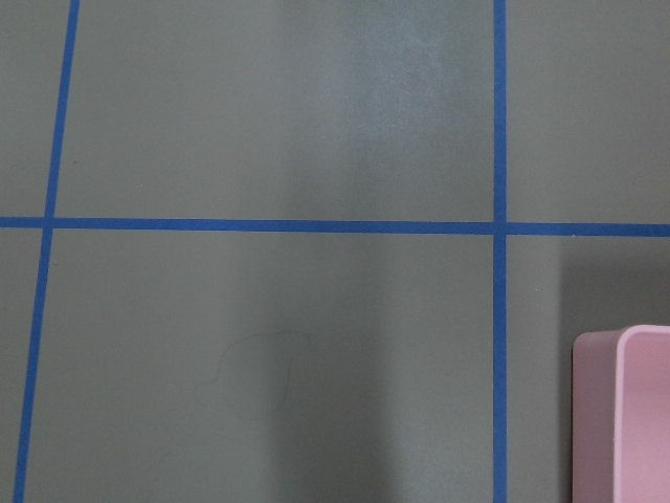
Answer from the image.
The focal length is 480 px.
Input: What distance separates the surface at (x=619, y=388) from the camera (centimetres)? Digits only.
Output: 27.6
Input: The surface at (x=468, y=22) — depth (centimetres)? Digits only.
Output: 41.8
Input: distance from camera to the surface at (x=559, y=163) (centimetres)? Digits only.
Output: 39.3
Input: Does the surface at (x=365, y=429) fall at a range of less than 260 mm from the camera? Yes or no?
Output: No.
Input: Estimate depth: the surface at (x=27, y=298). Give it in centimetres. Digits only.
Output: 43.9
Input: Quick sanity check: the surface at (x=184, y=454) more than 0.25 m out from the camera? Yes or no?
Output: Yes.
